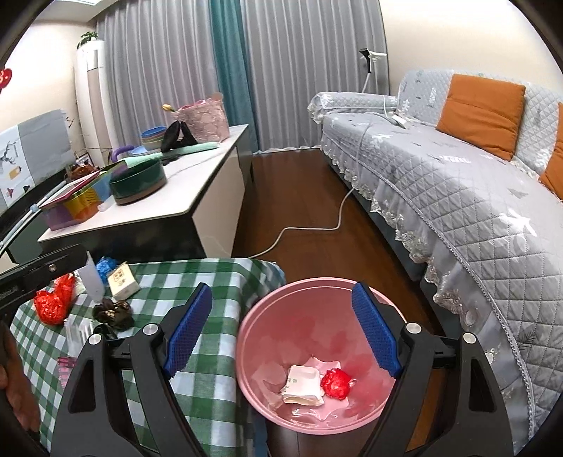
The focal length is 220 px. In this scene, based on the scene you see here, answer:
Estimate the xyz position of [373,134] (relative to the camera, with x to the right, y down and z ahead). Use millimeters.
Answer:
(360, -377, 727)

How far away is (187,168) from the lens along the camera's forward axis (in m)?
0.53

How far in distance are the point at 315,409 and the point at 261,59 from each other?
237.2 centimetres

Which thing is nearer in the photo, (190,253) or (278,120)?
(190,253)

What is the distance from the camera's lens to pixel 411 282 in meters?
0.63

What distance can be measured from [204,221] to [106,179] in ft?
1.08

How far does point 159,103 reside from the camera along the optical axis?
5.559 ft

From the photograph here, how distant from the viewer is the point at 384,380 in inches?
9.91

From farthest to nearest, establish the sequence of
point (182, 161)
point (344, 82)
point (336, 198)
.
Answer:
1. point (344, 82)
2. point (336, 198)
3. point (182, 161)

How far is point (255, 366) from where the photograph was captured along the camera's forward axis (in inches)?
11.51

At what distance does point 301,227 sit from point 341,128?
57.5 cm

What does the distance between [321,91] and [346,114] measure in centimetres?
79.0

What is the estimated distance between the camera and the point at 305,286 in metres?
0.35

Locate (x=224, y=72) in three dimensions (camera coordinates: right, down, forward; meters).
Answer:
(-0.532, -1.478, 1.576)

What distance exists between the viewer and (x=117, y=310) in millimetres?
240

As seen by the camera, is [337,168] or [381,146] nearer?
[381,146]

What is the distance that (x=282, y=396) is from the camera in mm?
361

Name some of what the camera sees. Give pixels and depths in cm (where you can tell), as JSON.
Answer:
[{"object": "grey sofa", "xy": [457, 197], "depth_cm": 33.7}, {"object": "pink bin", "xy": [257, 316], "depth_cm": 31.8}, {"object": "white cable", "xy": [310, 229]}, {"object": "green checked table", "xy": [211, 355], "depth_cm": 22.0}, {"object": "red crumpled wrapper", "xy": [336, 383], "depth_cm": 39.2}, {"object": "white paper carton", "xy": [303, 383], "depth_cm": 41.2}]
